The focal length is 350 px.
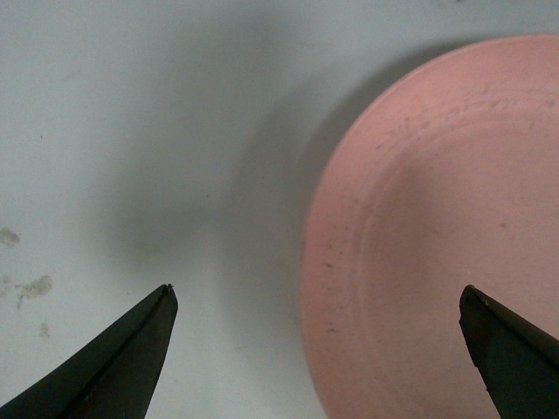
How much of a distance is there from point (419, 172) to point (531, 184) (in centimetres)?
5.9

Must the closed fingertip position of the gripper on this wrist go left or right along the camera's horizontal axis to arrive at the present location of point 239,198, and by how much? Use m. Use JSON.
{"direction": "left", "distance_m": 0.029}

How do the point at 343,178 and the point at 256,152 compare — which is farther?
the point at 256,152

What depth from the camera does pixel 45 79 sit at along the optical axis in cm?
18.6

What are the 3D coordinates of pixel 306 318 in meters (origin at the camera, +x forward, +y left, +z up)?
(0.154, -0.012, -0.046)

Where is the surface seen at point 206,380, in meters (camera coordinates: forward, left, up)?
(0.167, 0.035, -0.080)

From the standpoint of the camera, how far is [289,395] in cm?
16.7

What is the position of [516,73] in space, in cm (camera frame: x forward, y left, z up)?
(16.6, -11.4, 6.8)

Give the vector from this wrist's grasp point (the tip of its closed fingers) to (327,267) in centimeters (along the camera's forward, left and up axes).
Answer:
(6.1, -1.3, -0.3)

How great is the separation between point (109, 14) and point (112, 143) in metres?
0.07

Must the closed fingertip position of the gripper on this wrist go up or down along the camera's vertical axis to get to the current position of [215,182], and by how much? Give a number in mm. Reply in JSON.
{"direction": "up", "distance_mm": 38}

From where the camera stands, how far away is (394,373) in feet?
0.54

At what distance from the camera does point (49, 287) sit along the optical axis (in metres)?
0.17

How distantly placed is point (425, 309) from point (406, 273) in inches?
0.77

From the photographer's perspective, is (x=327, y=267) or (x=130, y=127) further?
(x=130, y=127)

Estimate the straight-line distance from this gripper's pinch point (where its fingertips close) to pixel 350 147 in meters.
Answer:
0.08

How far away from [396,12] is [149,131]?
14.9 centimetres

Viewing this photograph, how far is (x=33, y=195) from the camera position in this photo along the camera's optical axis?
0.18 m

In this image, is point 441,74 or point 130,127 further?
point 130,127

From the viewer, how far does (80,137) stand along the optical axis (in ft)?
0.60

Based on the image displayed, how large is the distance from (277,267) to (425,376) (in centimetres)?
8.8

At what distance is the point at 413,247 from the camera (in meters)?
0.17

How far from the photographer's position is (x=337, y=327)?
0.526ft

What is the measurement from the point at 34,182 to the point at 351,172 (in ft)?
0.53

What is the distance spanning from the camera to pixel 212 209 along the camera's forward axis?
0.18 meters
